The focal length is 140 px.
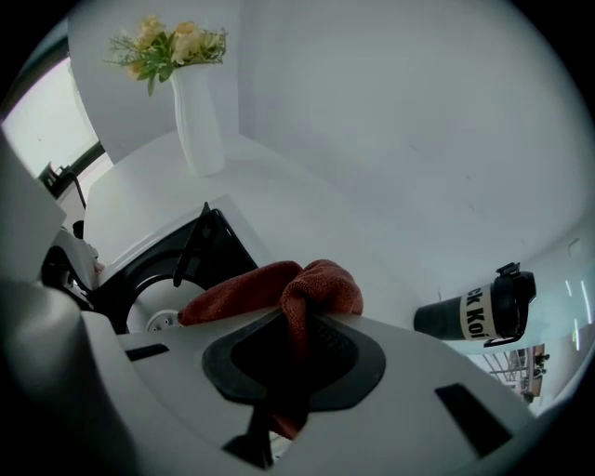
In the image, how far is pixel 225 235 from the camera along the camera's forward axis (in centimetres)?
14.3

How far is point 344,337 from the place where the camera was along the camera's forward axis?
65 millimetres

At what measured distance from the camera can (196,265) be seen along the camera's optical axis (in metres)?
0.119

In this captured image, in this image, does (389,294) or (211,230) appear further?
(389,294)

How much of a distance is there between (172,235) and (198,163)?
23.7 cm

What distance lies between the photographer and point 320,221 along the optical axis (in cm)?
30.0

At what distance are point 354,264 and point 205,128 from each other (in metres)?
0.411

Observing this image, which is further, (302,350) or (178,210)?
(178,210)

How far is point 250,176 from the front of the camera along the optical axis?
0.322m

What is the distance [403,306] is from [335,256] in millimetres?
178

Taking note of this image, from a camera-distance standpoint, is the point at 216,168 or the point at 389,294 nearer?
the point at 389,294

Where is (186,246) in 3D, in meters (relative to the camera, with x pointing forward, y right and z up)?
(0.120, -0.113, -0.010)

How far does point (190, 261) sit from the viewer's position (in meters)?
0.118

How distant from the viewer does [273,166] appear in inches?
14.23

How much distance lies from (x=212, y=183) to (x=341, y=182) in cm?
45.3

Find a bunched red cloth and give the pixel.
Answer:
(288,284)

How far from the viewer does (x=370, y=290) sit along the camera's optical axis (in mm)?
232

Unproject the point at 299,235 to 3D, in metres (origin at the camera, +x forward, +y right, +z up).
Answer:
(0.264, 0.003, 0.002)
